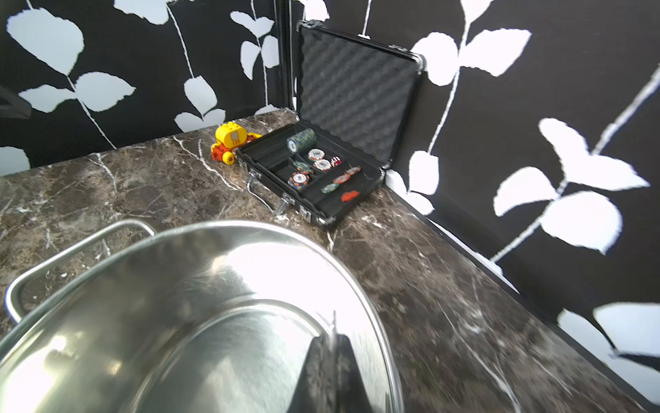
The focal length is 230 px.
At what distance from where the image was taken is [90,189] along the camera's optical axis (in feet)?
1.540

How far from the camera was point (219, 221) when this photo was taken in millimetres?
224

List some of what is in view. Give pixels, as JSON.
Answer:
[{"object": "spoon", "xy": [334, 322]}, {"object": "pot", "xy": [160, 322]}]

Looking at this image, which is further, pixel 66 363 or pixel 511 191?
pixel 511 191

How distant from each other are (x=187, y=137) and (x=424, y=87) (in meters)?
0.579

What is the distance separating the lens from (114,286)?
7.92 inches

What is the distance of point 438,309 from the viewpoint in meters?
0.361

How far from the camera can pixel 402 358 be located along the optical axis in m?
0.313

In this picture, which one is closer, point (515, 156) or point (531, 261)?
point (515, 156)

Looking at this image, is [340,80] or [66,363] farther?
[340,80]

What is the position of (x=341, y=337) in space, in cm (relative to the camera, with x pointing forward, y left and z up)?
(9.0, -0.6, -4.5)

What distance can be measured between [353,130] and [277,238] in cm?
38.3

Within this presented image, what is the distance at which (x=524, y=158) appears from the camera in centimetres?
33.7

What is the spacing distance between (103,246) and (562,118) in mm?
701

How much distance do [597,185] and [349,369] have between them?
15.72 inches

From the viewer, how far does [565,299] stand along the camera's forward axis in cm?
35.7

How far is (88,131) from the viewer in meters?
0.550

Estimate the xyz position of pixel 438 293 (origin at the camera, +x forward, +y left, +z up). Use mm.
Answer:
(377, -181, -124)
